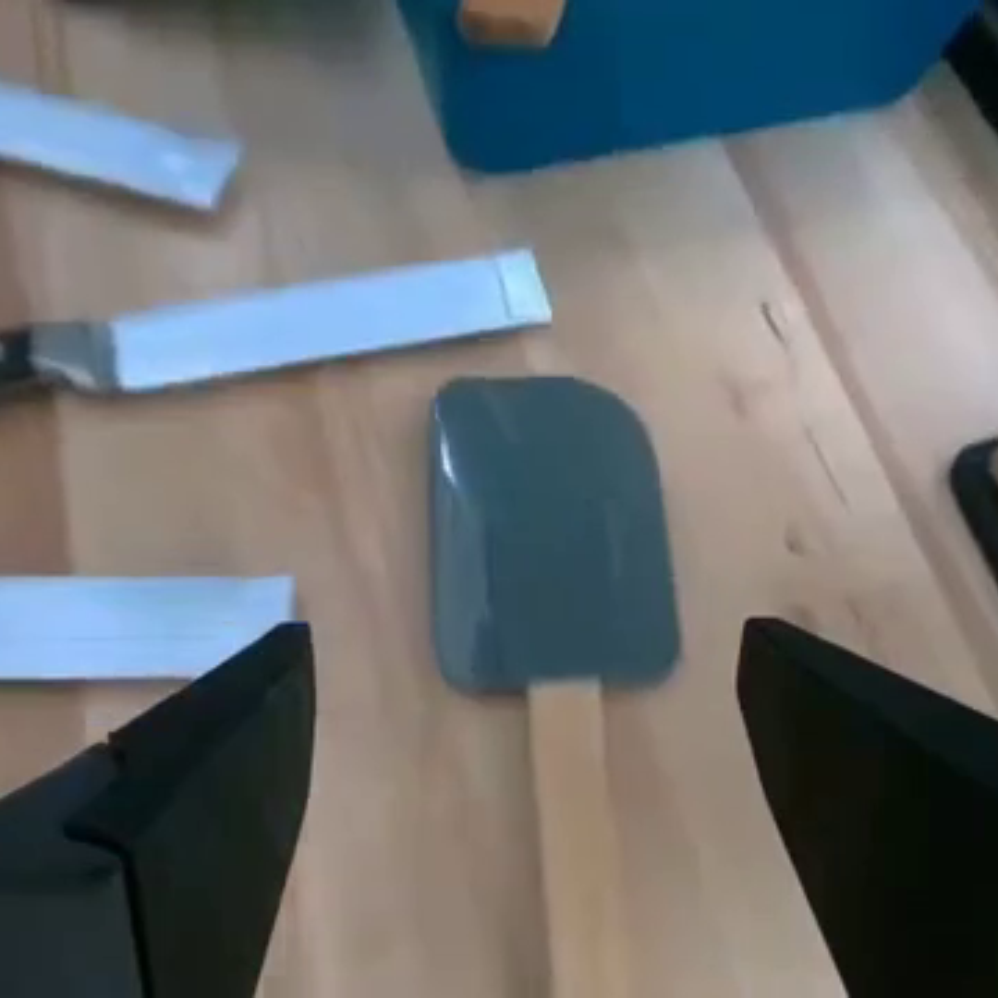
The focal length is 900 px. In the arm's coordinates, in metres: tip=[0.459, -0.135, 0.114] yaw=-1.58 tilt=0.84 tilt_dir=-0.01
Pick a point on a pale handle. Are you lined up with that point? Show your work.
Pale handle: pixel (566, 738)
Spot straight below the gripper: (503, 804)
Offset right in the image ≈ 0.015 m
Offset up in the image ≈ 0.015 m
Image right, in the arm's axes = (cos(yaw), sin(yaw)) = (cos(-1.58), sin(-1.58)) = (-0.009, -1.000)
Image up, in the arm's axes = (-sin(yaw), cos(yaw)) = (1.000, -0.009)
Move = offset right × image right + offset up × image up = 0.015 × (-0.009, -1.000) + 0.015 × (1.000, -0.009) = (0.015, -0.015) m
New position = tip + move = (0.459, -0.135) + (0.015, -0.015) = (0.474, -0.150) m
Distance to move = √(0.015² + (-0.015)²) = 0.021 m
Lined up (within 0.02 m)? 0.021 ≥ 0.02, so no
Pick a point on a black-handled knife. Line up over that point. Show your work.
Black-handled knife: pixel (209, 342)
Spot straight below the gripper: (503, 804)
Offset right in the image ≈ -0.083 m
Offset up in the image ≈ 0.124 m
Image right, in the arm's axes = (cos(yaw), sin(yaw)) = (cos(-1.58), sin(-1.58)) = (-0.009, -1.000)
Image up, in the arm's axes = (-sin(yaw), cos(yaw)) = (1.000, -0.009)
Move = offset right × image right + offset up × image up = -0.083 × (-0.009, -1.000) + 0.124 × (1.000, -0.009) = (0.125, 0.082) m
New position = tip + move = (0.459, -0.135) + (0.125, 0.082) = (0.584, -0.053) m
Distance to move = √(0.125² + 0.082²) = 0.149 m
Lined up already (within 0.02 m)? 0.149 ≥ 0.02, so no
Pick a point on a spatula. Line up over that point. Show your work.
Spatula: pixel (547, 530)
Spot straight below the gripper: (503, 804)
Offset right in the image ≈ 0.011 m
Offset up in the image ≈ 0.067 m
Image right, in the arm's axes = (cos(yaw), sin(yaw)) = (cos(-1.58), sin(-1.58)) = (-0.009, -1.000)
Image up, in the arm's axes = (-sin(yaw), cos(yaw)) = (1.000, -0.009)
Move = offset right × image right + offset up × image up = 0.011 × (-0.009, -1.000) + 0.067 × (1.000, -0.009) = (0.067, -0.012) m
New position = tip + move = (0.459, -0.135) + (0.067, -0.012) = (0.526, -0.147) m
Distance to move = √(0.067² + (-0.012)²) = 0.068 m
Lined up already (within 0.02 m)? 0.068 ≥ 0.02, so no
